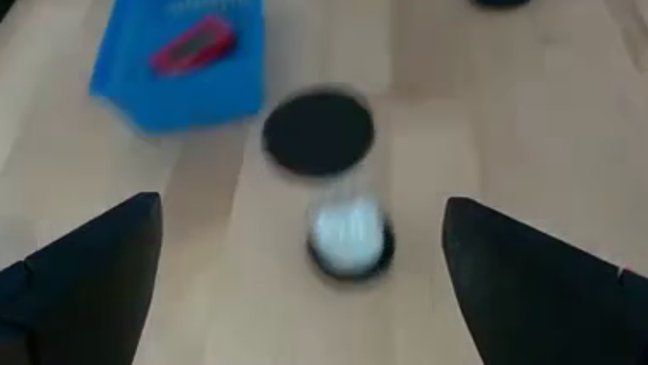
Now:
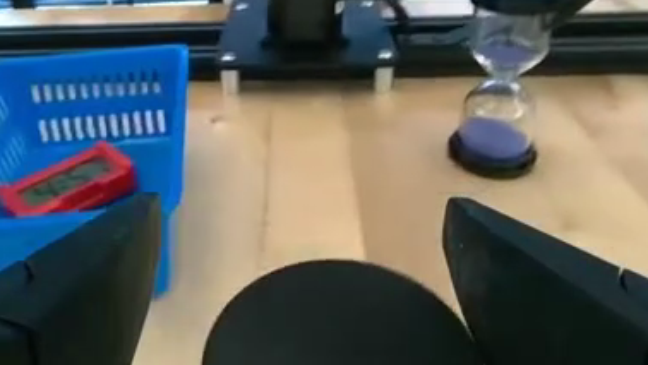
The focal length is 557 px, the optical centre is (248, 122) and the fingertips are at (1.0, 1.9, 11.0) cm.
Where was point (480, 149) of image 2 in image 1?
out of view
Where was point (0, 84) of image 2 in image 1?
out of view
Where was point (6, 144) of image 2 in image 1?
[149, 24]
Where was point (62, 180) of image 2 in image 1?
[190, 45]
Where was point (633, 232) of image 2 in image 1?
[592, 42]
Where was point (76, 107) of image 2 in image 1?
out of view
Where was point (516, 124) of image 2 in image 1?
out of view
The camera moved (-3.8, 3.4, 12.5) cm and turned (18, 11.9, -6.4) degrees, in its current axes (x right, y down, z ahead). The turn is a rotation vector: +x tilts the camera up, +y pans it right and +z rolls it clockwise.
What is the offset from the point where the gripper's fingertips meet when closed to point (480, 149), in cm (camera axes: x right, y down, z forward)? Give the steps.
In image 1: out of view, so can't triangulate
Estimated depth ≈ 29.5 cm
Right of the camera = (x - centre x) * depth / focal length = (480 - 248) * 29.5 / 557 = 12.3 cm
Down from the camera = (y - centre y) * depth / focal length = (149 - 122) * 29.5 / 557 = 1.4 cm
From the fingertips = (right, down, depth) - fingertips = (12.3, 1.4, 29.5) - (1.0, 1.9, 11.0) = (11.3, -0.5, 18.5) cm
Between the fingers? no
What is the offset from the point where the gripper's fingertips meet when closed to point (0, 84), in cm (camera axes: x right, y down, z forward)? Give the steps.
In image 1: out of view, so can't triangulate
Estimated depth ≈ 31.4 cm
Right of the camera = (x - centre x) * depth / focal length = (0 - 248) * 31.4 / 557 = -14.0 cm
Down from the camera = (y - centre y) * depth / focal length = (84 - 122) * 31.4 / 557 = -2.1 cm
From the fingertips = (right, down, depth) - fingertips = (-14.0, -2.1, 31.4) - (1.0, 1.9, 11.0) = (-15.0, -4.0, 20.4) cm
Between the fingers? no
